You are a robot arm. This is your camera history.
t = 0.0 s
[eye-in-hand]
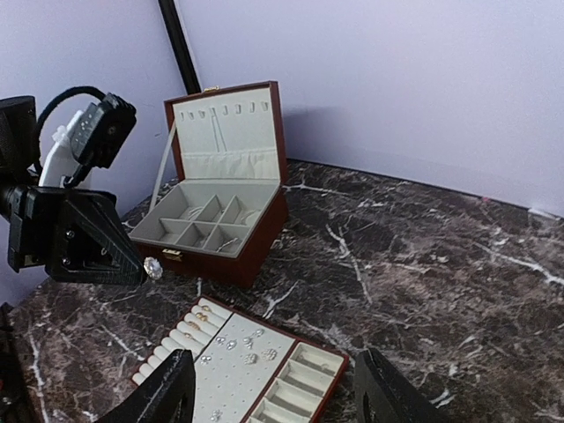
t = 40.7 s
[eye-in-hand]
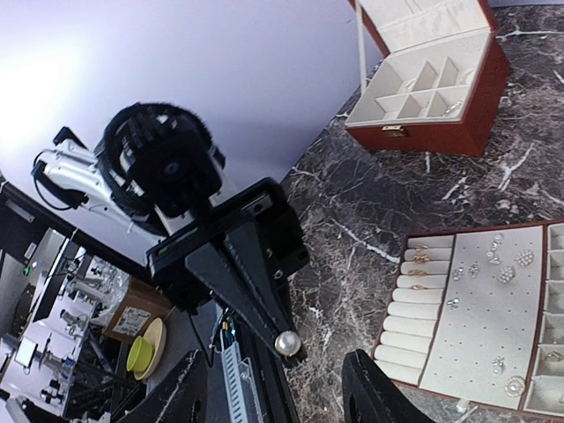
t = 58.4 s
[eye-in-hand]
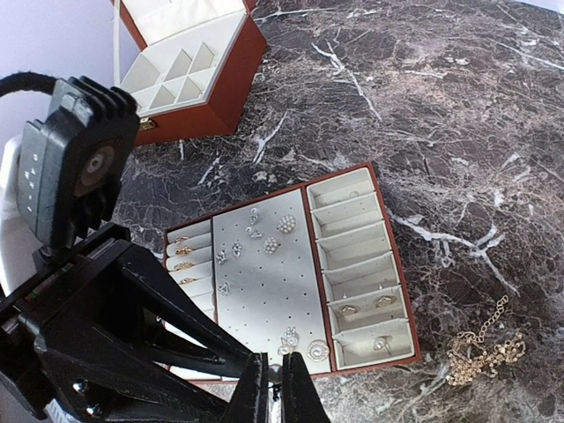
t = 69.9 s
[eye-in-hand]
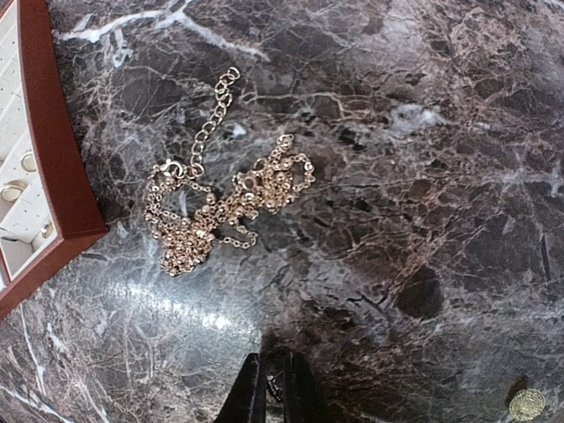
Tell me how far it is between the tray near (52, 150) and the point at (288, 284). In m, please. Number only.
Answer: 0.104
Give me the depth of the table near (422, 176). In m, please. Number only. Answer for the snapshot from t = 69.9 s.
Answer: 0.083
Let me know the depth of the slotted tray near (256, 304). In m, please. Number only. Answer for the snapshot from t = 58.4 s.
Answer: 0.227
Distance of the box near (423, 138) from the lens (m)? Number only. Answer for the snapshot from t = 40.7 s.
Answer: 0.351
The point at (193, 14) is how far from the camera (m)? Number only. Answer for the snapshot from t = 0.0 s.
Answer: 0.639
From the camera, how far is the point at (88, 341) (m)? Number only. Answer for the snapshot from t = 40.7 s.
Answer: 3.038
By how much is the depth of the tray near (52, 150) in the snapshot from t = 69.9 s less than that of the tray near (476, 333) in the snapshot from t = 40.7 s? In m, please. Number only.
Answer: 0.093
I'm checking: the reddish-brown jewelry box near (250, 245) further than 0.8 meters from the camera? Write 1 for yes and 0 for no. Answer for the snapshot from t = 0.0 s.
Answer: 0
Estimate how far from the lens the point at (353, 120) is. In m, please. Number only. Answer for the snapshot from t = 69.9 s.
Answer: 0.086
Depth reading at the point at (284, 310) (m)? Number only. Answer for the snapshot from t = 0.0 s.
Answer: 0.372
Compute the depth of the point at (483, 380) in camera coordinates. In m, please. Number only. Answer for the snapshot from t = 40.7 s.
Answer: 0.162
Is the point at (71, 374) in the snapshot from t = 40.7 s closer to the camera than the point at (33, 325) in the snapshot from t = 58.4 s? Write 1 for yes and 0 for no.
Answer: 0
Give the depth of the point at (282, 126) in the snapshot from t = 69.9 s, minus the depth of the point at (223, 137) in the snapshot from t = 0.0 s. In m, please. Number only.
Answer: -0.439
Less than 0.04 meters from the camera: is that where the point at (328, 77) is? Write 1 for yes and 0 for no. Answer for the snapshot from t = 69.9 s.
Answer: 0
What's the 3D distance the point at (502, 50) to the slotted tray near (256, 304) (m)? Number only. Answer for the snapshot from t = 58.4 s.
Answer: 0.371
